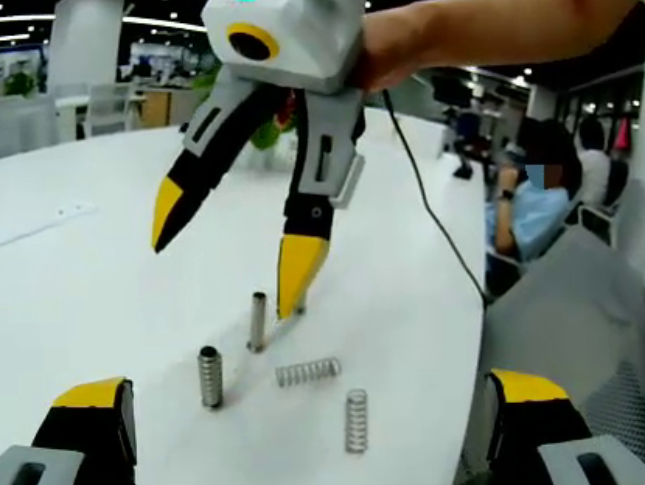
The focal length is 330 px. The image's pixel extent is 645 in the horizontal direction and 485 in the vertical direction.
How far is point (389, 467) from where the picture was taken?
7.56 inches

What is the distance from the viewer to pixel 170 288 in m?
0.329

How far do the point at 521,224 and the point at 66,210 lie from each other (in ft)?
3.982

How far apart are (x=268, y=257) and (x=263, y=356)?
17.2 centimetres

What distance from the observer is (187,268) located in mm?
369

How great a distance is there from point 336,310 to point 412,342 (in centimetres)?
8.9

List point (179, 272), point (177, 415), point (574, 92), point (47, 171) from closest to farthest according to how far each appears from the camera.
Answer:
point (177, 415)
point (179, 272)
point (47, 171)
point (574, 92)

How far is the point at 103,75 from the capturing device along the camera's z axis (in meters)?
4.165

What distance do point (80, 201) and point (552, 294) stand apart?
2.350 feet

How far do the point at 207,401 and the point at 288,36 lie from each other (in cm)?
23.3

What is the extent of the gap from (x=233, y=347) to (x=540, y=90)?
660.3 centimetres

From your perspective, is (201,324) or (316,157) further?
(201,324)

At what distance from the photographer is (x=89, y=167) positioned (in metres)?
0.632

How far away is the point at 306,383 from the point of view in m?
0.256

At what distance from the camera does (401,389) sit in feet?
0.863

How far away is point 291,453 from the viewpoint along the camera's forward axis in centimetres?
19.5

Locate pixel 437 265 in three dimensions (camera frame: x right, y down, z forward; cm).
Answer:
(17.6, 3.5, 48.2)

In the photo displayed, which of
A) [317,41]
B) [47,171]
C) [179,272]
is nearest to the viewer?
[317,41]

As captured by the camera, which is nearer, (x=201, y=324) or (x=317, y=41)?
(x=317, y=41)

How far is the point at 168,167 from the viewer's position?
704 mm

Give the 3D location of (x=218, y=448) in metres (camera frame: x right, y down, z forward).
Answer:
(-0.069, 0.142, 0.185)

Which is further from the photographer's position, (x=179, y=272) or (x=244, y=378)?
(x=179, y=272)

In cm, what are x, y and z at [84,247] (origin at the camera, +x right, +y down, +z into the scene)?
(-31.3, 1.1, 35.4)
